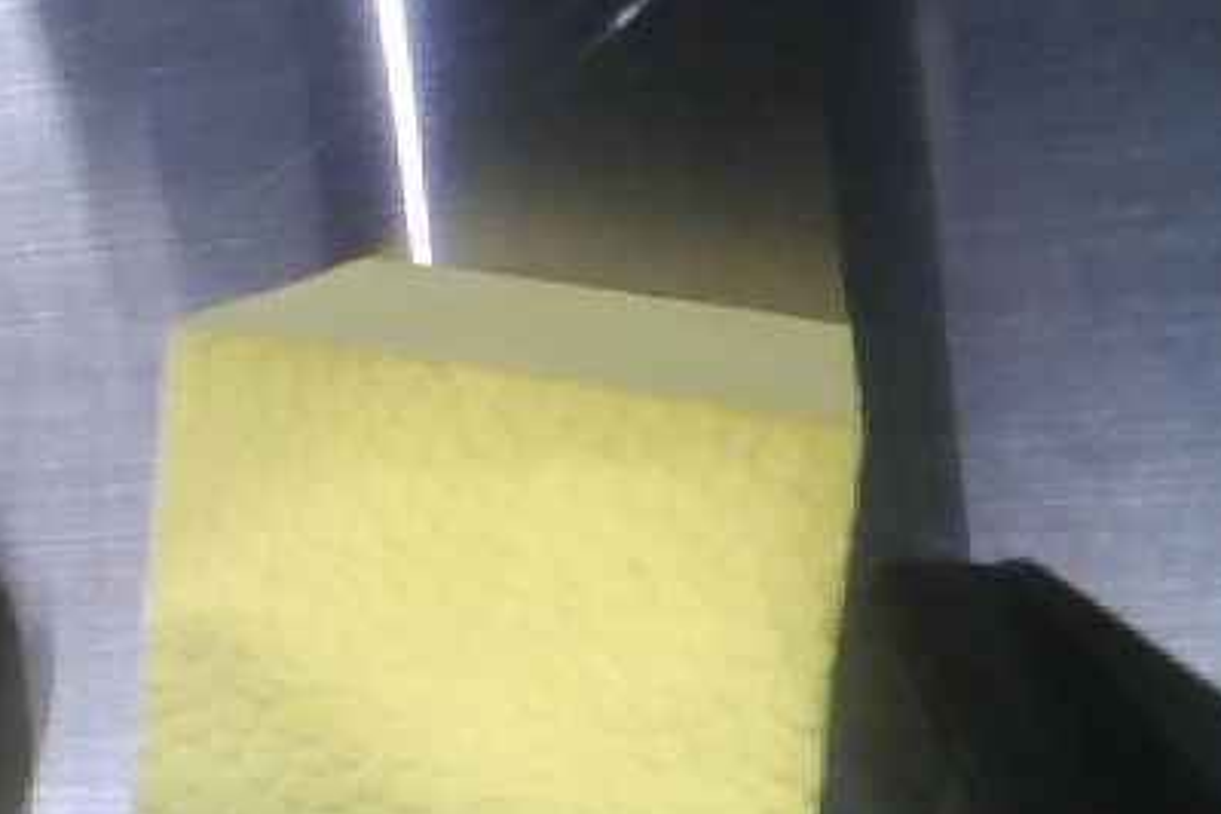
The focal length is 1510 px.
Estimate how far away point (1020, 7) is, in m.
0.168
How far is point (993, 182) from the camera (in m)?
0.170
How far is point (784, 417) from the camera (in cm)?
10.6
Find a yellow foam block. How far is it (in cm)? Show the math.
Location: (503, 543)
Edges: (149, 618), (823, 699)
Size in the image = √((823 − 149)² + (699 − 618)²) = 679 px
True size ≈ 4.9 cm
Distance from the camera = focal length × true size ÷ size in the image = 1510 × 4.9 ÷ 679 = 10.9 cm
